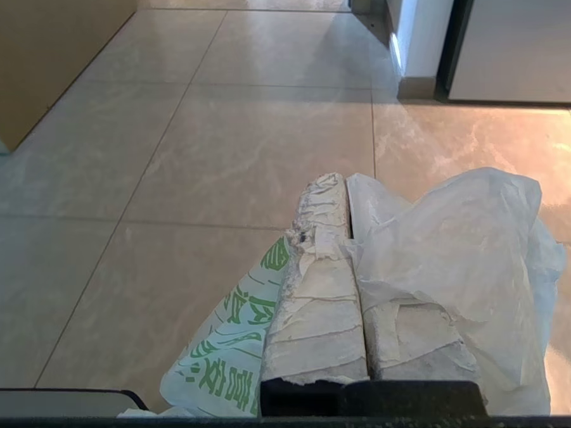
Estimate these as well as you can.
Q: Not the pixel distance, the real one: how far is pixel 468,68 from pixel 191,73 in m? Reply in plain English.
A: Roughly 0.924 meters.
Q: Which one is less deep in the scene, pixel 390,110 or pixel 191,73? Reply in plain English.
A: Should be pixel 390,110.
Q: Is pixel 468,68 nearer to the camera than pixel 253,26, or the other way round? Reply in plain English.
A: Closer: pixel 468,68
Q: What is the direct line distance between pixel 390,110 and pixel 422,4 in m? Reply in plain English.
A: I get 0.308 meters.
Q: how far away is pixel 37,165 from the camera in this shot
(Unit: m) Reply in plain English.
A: The camera is 1.164 meters from pixel 37,165.
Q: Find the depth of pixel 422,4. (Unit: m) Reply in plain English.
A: It's 1.102 meters away.
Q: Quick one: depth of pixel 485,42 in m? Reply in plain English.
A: The depth is 1.110 meters.
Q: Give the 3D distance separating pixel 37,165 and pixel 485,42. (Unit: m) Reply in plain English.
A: About 1.294 meters.
